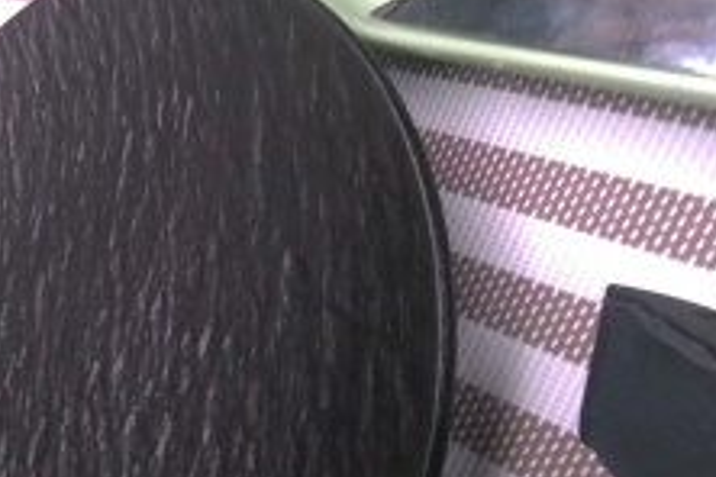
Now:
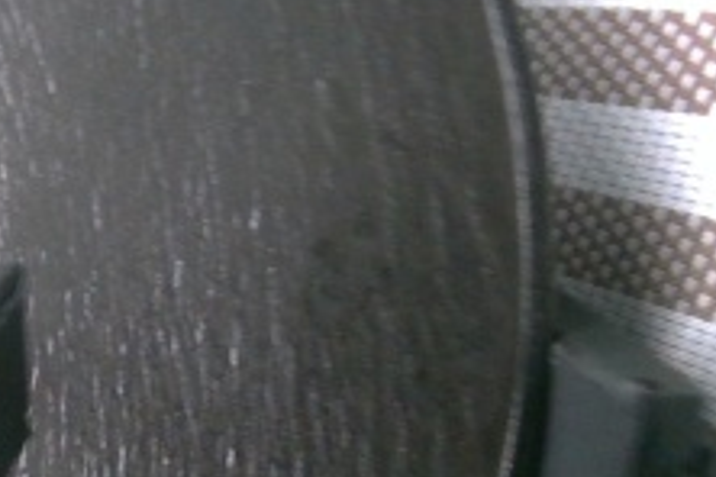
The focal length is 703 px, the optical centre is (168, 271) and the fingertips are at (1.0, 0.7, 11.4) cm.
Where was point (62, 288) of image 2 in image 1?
out of view
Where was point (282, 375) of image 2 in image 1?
[206, 469]
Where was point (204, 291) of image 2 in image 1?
[142, 388]
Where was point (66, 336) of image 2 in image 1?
out of view
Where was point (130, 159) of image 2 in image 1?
[87, 261]
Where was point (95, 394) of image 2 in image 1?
out of view
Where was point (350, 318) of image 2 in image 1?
[279, 432]
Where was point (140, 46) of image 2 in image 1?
[120, 172]
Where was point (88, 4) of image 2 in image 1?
[77, 123]
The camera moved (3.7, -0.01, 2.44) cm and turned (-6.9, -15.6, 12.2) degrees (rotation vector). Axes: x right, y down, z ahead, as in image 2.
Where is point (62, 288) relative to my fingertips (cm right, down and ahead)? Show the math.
Match in image 1: out of view, so can't triangulate
Estimated depth ~ 19.6 cm
Right of the camera = (x - centre x) * depth / focal length = (62 - 168) * 19.6 / 703 = -3.0 cm
Down from the camera = (y - centre y) * depth / focal length = (288 - 271) * 19.6 / 703 = 0.5 cm
From the fingertips = (right, down, depth) - fingertips = (-3.0, 0.5, 19.6) - (1.0, 0.7, 11.4) = (-4.0, -0.2, 8.2) cm
If I closed now, would that point be between the fingertips? no
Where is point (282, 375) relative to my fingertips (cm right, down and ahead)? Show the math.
Match in image 1: (206, 469)
Lens distortion: small
Without the rotation = (206, 469) rotated by (6.9, 15.6, -12.2) degrees = (435, 356)
Disparity in x = 435 - 282 = 153 px
Pixels from centre = 435 - 168 = 267 px
Depth = (focal length * move right - pixels from centre * move ahead) / disparity = (703 * 3.7 - 267 * 2.44) / 153 = (2601.1 - 651.48) / 153 = 1949.62 / 153 = 12.7 cm
Right of the camera = (x - centre x) * depth / focal length = (282 - 168) * 12.7 / 703 = 2.1 cm
Down from the camera = (y - centre y) * depth / focal length = (375 - 271) * 12.7 / 703 = 1.9 cm
From the fingertips = (right, down, depth) - fingertips = (2.1, 1.9, 12.7) - (1.0, 0.7, 11.4) = (1.1, 1.2, 1.3) cm
If I closed now, would that point be between the fingertips? maybe
